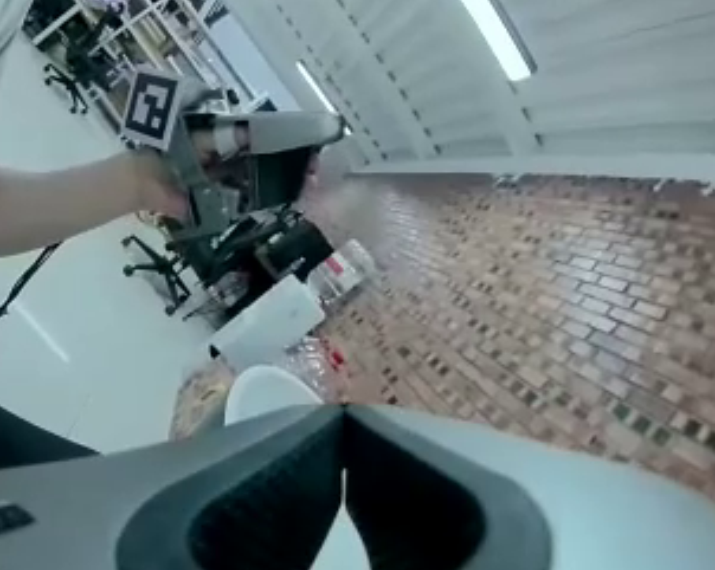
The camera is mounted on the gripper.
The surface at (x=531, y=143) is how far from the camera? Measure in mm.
2366 millimetres

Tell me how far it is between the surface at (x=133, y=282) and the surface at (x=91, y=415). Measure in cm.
110.1 centimetres

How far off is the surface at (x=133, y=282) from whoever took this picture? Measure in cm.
196.8 centimetres

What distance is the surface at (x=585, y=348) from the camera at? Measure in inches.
42.2 inches

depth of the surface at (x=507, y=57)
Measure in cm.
154.2 centimetres

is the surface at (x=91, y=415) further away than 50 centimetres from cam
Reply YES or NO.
YES

